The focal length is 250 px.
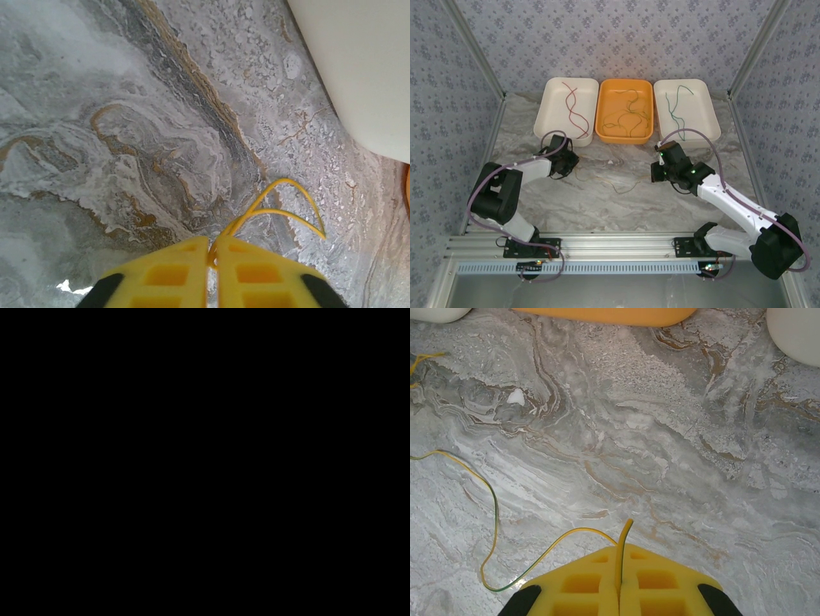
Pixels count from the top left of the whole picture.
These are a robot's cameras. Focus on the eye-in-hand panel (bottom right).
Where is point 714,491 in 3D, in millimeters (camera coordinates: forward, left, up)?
(202, -80, -23)

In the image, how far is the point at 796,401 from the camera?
7.85 inches

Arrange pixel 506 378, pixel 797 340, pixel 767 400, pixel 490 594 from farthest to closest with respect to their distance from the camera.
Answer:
1. pixel 506 378
2. pixel 490 594
3. pixel 767 400
4. pixel 797 340

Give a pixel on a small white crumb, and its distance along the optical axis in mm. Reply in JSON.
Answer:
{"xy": [516, 396], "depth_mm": 261}

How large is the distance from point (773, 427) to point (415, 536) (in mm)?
359

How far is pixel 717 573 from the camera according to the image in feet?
0.63

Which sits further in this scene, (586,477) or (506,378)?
(506,378)

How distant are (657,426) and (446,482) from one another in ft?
0.74

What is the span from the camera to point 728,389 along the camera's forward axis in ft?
0.70

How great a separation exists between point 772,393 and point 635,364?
0.12 metres

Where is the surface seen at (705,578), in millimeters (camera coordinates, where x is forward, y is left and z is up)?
(66, -24, -31)

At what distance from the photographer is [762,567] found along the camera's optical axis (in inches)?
7.31

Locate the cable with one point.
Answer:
(496,523)

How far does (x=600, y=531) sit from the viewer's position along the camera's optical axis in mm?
218

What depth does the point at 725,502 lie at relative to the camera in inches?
7.84

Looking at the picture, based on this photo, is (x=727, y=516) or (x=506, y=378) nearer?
(x=727, y=516)

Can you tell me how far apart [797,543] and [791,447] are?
7.2 centimetres

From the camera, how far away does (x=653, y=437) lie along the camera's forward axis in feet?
0.72

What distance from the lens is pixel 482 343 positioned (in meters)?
0.28
